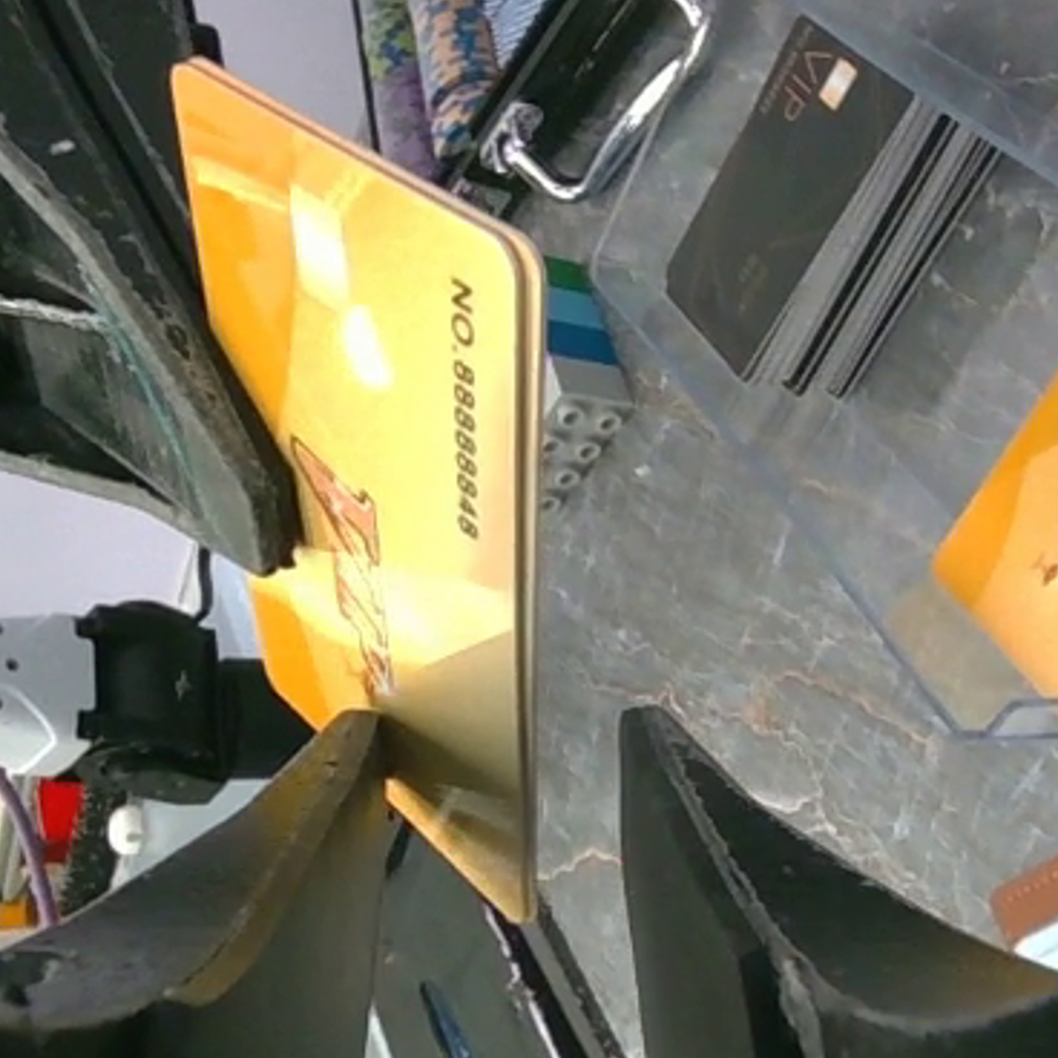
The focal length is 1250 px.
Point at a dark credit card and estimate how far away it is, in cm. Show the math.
Position in the image: (829, 107)
Edge pixels: (697, 327), (858, 54)
Apparent size = sqrt((858 - 697)^2 + (327 - 54)^2) = 317 px
Real size: about 8.2 cm
Distance from the camera = focal length * real size / apparent size = 1250 * 8.2 / 317 = 32.3 cm
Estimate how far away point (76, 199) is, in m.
0.14
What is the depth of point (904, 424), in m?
0.34
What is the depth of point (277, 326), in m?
0.12
